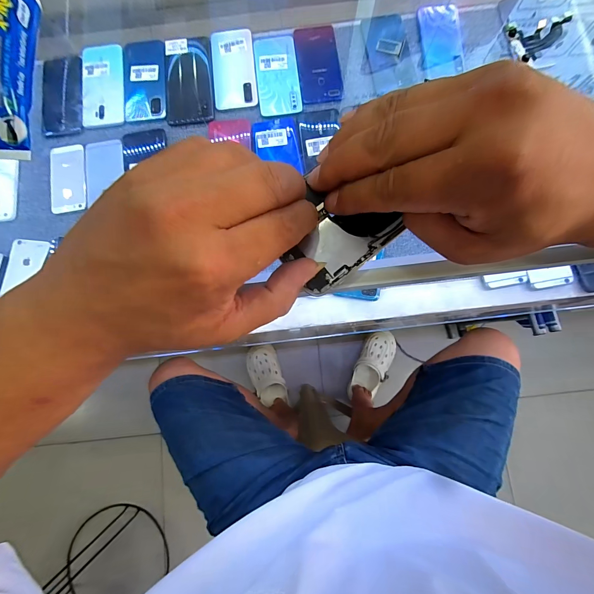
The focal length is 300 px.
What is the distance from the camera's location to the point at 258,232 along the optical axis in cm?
13.4

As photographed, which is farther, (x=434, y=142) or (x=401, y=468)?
(x=401, y=468)

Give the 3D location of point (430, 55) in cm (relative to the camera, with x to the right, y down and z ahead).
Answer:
(23.5, -42.3, 51.8)

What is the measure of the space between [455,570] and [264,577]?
0.463 ft

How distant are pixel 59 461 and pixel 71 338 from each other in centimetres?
137.3

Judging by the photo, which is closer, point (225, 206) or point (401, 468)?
point (225, 206)

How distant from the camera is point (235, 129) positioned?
510 mm

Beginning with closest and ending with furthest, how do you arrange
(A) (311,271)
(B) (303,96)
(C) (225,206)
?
(C) (225,206)
(A) (311,271)
(B) (303,96)

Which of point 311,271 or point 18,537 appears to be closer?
point 311,271

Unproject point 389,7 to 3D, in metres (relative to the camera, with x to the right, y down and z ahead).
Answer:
(0.399, -1.254, 1.278)

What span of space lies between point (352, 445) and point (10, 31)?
650 mm

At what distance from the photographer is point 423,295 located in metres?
0.459

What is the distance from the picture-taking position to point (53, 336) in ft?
0.458

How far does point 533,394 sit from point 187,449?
1.526 meters

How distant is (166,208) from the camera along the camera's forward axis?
0.115m

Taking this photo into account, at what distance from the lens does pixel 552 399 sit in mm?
1290

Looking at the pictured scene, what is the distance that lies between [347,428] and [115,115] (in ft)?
3.044

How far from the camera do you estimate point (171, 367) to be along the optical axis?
2.052ft

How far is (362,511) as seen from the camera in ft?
1.004

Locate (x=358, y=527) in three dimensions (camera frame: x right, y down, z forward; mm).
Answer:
(59, 221, 282)

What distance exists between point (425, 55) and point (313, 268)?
58.1cm

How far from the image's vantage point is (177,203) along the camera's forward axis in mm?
116

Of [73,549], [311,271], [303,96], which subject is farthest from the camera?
[73,549]
